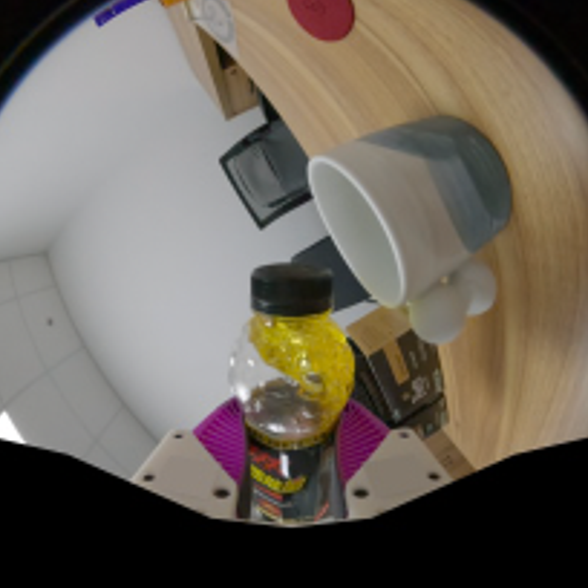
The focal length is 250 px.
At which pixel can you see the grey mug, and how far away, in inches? x=402, y=214, 3.2 inches
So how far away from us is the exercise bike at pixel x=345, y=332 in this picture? can't see any exercise bike
